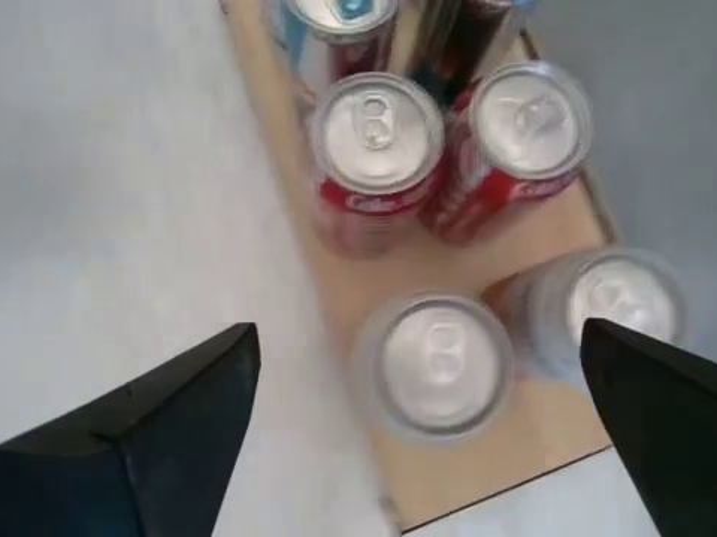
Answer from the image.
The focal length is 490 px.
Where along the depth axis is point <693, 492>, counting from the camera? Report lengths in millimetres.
About 73 mm.
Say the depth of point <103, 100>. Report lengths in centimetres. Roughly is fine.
About 36 cm.
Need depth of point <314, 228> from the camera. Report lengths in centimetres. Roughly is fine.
About 31 cm.
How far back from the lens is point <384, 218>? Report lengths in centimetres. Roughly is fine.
It's 21 cm away.
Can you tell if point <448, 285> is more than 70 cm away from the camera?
no
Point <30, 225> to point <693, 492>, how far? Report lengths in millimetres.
Estimated: 399 mm.
